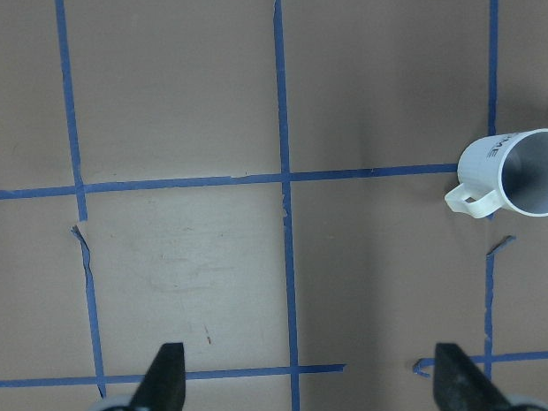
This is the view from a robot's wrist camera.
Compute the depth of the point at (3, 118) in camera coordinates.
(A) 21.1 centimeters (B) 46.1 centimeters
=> (B) 46.1 centimeters
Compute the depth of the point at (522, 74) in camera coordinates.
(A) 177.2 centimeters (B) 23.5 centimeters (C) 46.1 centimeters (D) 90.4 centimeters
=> (C) 46.1 centimeters
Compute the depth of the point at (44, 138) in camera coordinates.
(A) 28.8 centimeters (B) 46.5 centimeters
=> (B) 46.5 centimeters
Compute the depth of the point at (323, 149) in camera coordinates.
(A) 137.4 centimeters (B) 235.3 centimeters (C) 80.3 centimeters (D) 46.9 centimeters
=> (D) 46.9 centimeters
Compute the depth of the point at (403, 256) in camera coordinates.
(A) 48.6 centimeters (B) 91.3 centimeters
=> (A) 48.6 centimeters
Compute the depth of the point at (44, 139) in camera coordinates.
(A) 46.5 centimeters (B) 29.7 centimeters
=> (A) 46.5 centimeters
